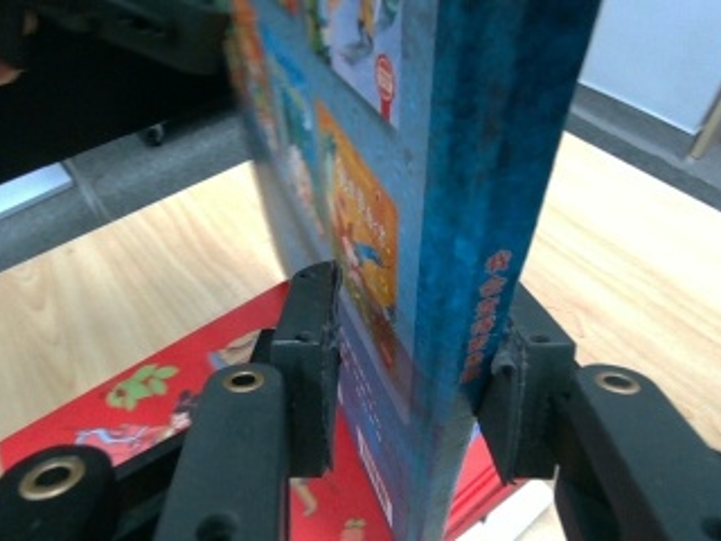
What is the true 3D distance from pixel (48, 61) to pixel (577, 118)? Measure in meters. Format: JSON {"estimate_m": 1.47}
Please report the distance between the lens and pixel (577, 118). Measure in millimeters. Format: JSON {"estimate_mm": 1546}
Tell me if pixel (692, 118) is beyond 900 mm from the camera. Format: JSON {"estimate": true}
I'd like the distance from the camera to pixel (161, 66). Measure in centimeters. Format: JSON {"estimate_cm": 133}
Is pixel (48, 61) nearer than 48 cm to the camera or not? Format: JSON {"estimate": false}
